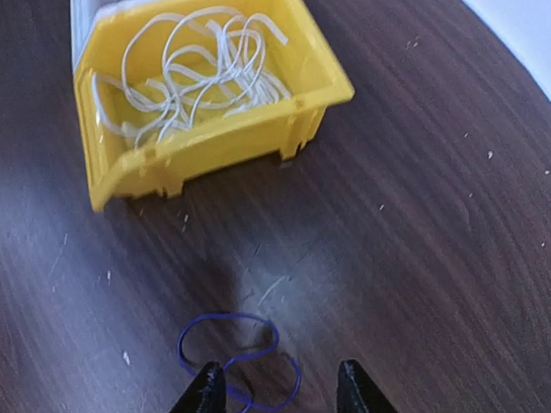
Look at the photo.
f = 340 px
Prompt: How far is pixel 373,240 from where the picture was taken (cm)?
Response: 25.4

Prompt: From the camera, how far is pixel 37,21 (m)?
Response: 0.282

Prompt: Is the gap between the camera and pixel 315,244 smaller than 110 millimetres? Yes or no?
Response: No.

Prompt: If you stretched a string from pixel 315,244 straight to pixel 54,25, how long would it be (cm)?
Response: 34.9

